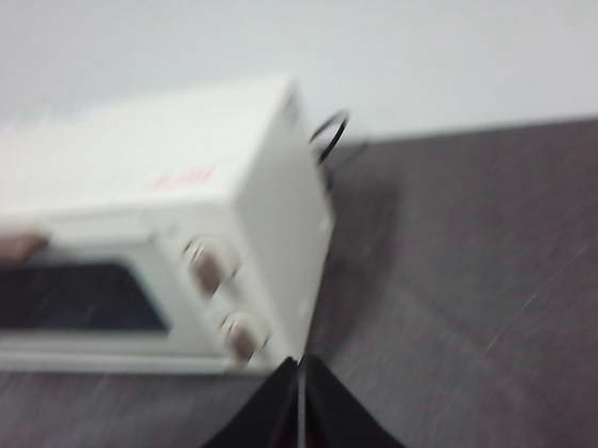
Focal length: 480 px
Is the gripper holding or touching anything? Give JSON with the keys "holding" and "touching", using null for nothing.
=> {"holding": null, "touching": null}
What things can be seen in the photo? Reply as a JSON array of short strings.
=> ["white toy oven", "dark grey surface", "white wall", "black cable", "black gripper"]
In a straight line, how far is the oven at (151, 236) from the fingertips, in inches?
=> Measured at the fingertips, my distance to the oven at (151, 236) is 8.9 inches.
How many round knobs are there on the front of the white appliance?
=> Two knobs
